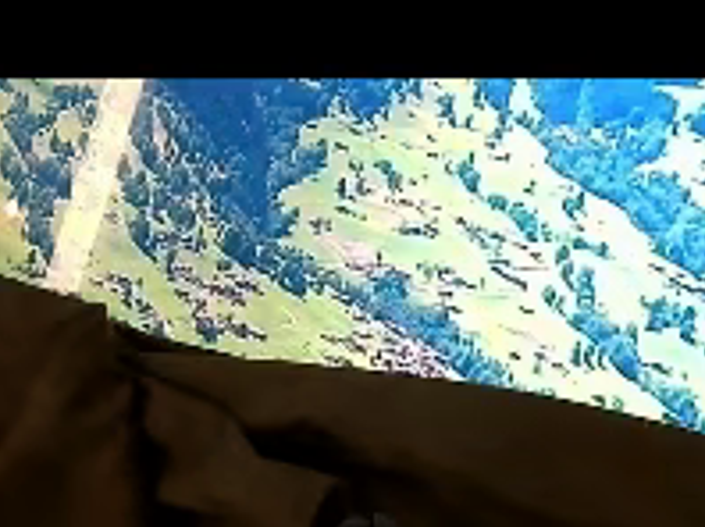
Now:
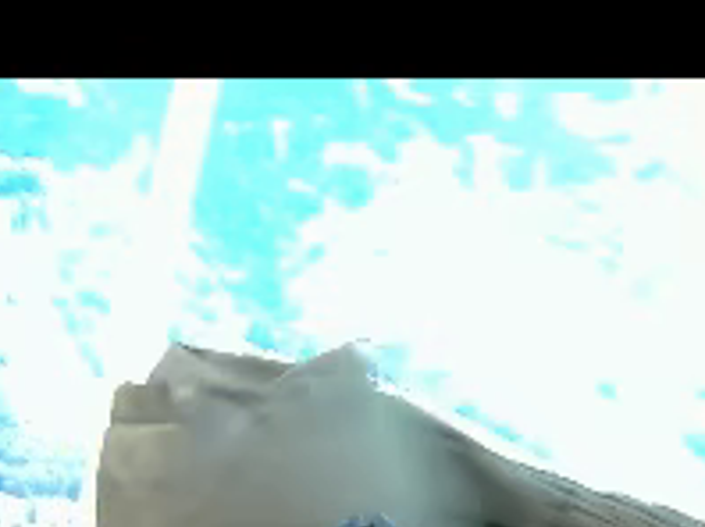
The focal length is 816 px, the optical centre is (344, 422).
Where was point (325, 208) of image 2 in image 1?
[337, 111]
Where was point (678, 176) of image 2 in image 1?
out of view
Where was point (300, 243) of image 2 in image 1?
[303, 149]
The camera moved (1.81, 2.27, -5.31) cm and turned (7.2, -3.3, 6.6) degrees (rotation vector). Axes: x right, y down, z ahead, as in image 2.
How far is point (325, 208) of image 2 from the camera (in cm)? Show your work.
Same point in image 1: (337, 111)
Lens distortion: small
Without the rotation = (337, 111) rotated by (-7.2, 3.3, -6.6) degrees = (355, 224)
Parallax in x = 355 - 325 = 30 px
Pixels from centre = 355 - 344 = 11 px
Depth = (focal length * move right - pixels from centre * move ahead) / parallax = (816 * 1.81 - 11 * (-5.31)) / 30 = (1476.96 - (-58.41)) / 30 = 1535.37 / 30 = 51.2 cm
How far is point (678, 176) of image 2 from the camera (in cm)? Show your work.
Same point in image 1: out of view, so can't triangulate
Estimated depth ~ 40.7 cm
